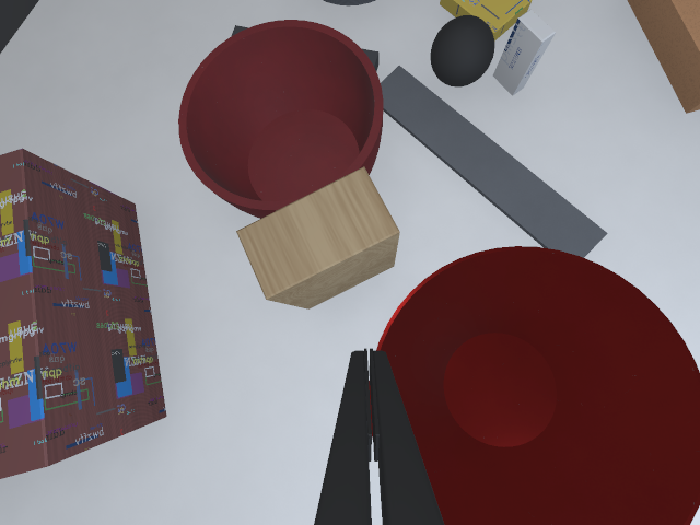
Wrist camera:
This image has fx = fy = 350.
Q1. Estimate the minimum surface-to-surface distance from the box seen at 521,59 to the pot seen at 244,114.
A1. 9.6 centimetres.

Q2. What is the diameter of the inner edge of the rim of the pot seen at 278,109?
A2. 11.0 centimetres.

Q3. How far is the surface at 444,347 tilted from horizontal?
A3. 47°.

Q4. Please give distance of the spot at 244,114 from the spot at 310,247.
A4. 15.2 centimetres.

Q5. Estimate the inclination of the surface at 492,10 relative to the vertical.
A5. 90°.

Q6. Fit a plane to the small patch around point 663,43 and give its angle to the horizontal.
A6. 90°.

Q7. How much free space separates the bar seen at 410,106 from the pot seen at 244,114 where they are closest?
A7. 2.1 centimetres.

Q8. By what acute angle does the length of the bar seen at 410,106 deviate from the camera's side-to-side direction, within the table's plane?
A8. 46°.

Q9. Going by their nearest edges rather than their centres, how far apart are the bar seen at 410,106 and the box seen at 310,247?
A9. 6.9 centimetres.

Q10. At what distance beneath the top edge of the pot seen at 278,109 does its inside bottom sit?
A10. 6.3 centimetres.

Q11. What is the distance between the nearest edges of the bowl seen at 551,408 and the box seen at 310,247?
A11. 2.2 centimetres.

